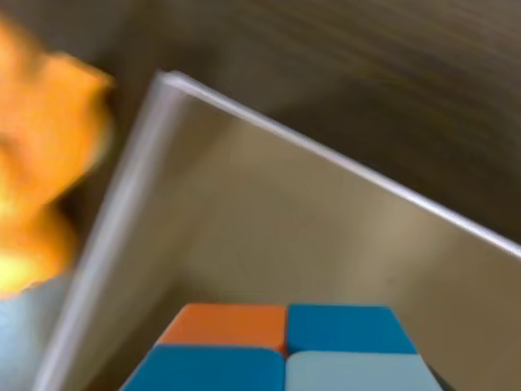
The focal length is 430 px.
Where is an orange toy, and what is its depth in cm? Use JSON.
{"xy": [0, 245], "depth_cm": 22.5}
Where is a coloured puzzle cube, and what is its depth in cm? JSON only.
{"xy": [295, 386], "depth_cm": 7.2}
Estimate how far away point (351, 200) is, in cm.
24.0
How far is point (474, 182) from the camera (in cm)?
22.0
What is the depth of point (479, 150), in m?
0.218
